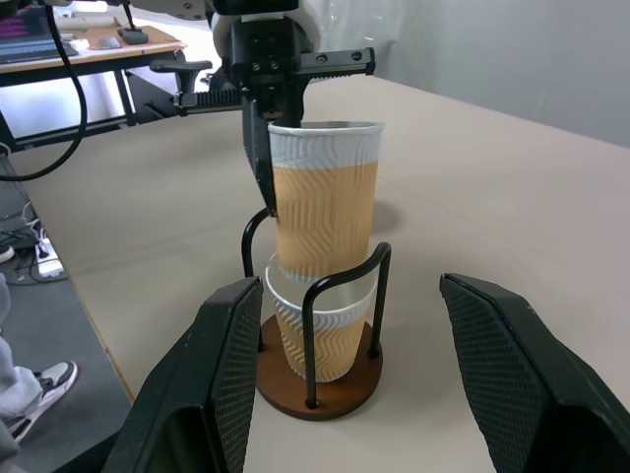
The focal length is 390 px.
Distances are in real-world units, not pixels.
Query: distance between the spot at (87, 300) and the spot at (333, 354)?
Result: 24.4 cm
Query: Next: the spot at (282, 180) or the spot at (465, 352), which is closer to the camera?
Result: The spot at (465, 352)
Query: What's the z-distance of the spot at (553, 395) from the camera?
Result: 6.1 cm
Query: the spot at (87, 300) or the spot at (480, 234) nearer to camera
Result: The spot at (87, 300)
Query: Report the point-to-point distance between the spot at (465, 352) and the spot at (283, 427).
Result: 20.5 cm
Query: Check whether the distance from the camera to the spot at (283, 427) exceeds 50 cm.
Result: No
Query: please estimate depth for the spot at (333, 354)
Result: 25.5 cm
